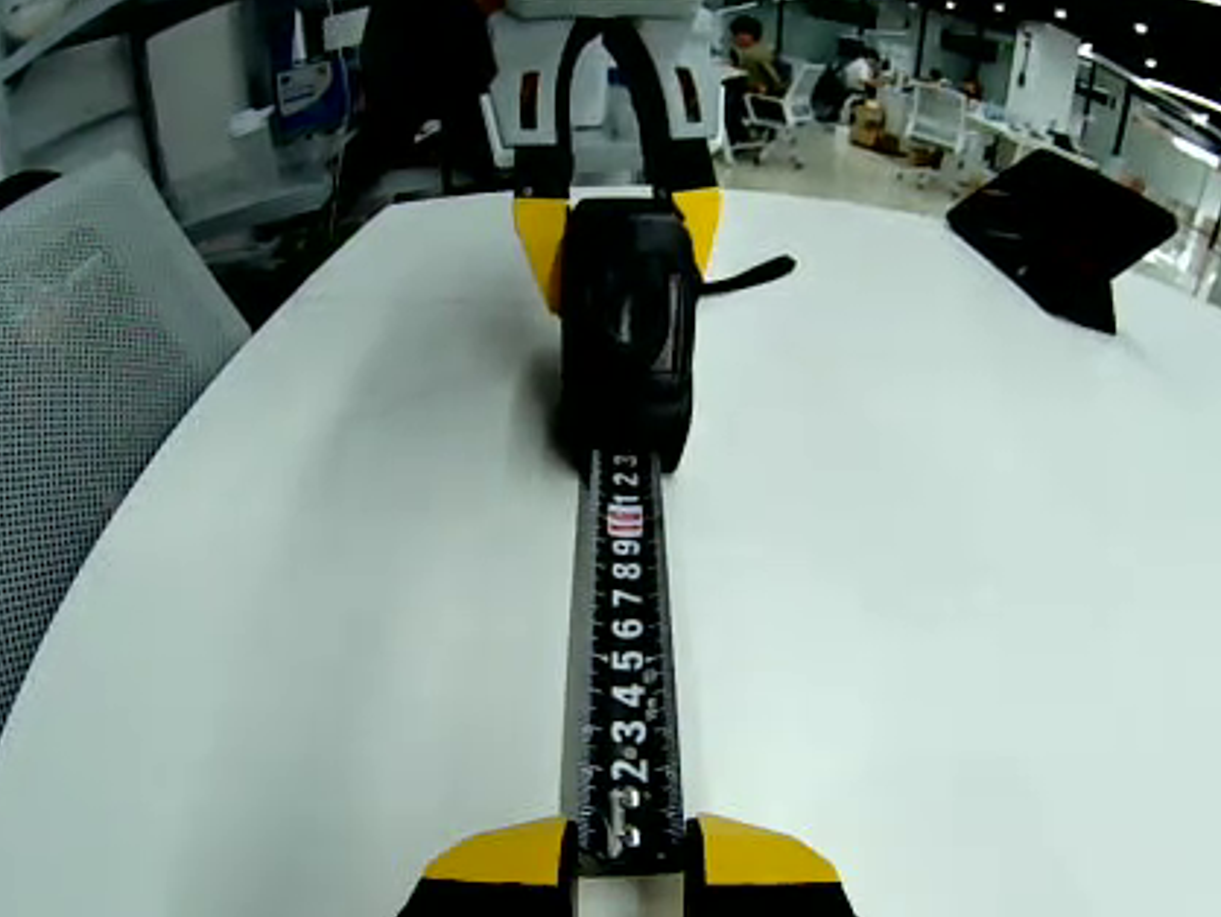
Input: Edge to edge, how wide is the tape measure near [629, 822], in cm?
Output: 2.4 cm
